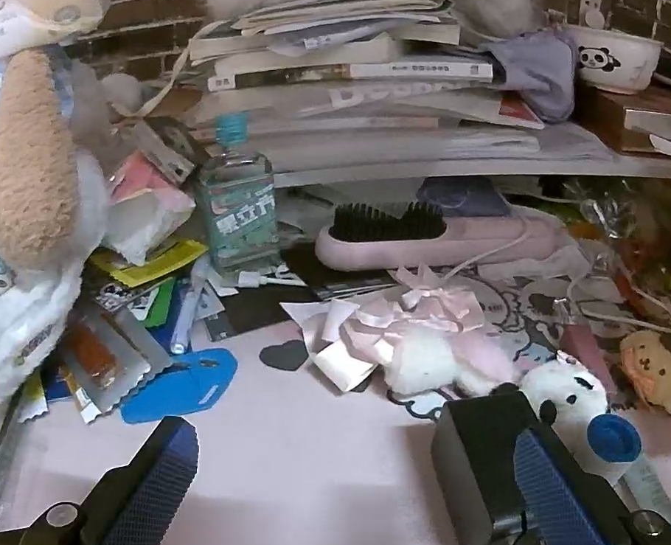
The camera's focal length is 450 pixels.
[request] Need to know how much deeper the spot at (406,347) is than the spot at (178,462).
[reply] 12.6cm
[request] how far the spot at (601,365) from the spot at (85,512)
[reply] 26.0cm
[request] How much distance separates the camera from the spot at (114,486)?
[reply] 7.6cm
[request] Say the depth of the spot at (85,512).
[reply] 6.7cm
[request] What's the camera's distance to the spot at (601,365)?
[reply] 22.9cm
[request] What depth would a depth sensor at the camera report for the spot at (574,82)?
[reply] 38.0cm
[request] Find the distance between the spot at (400,331) and the camera.
[reply] 22.8cm
[request] Compute the norm of the vector from the spot at (178,462) to the spot at (406,347).
[reply] 14.6cm
